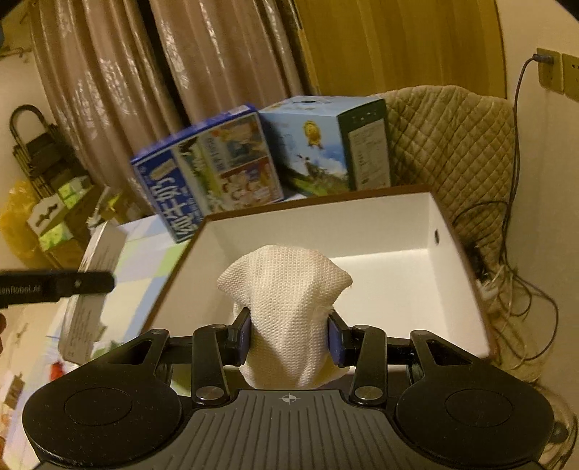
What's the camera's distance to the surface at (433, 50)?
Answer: That's 424 millimeters.
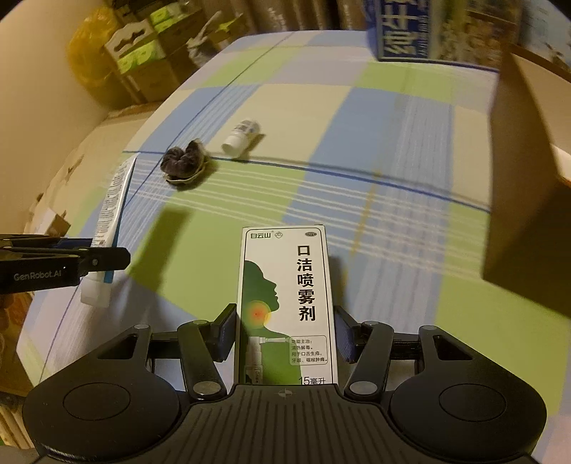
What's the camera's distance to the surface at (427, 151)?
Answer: That's 240 millimeters.
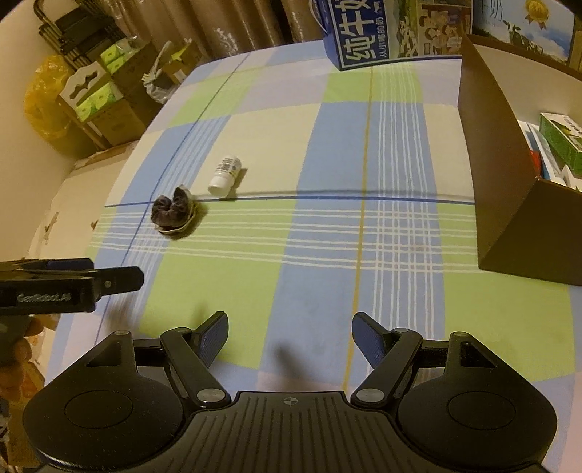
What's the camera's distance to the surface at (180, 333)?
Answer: That's 90 millimeters.
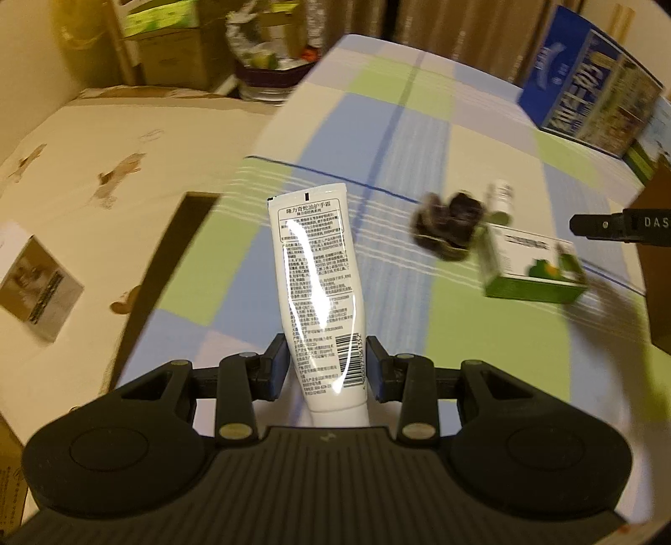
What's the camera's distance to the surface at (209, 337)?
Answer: That's 201 millimeters.
